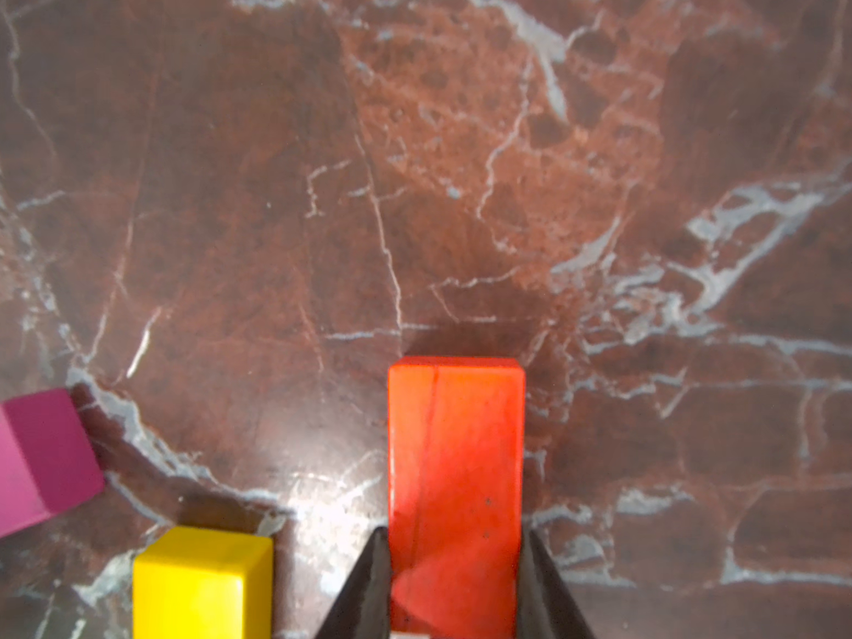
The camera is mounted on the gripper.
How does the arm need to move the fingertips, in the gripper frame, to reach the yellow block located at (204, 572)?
6.0 cm left; 0.1 cm down; 0.7 cm back

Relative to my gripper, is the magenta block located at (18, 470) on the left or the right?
Left

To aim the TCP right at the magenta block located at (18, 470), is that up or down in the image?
Up

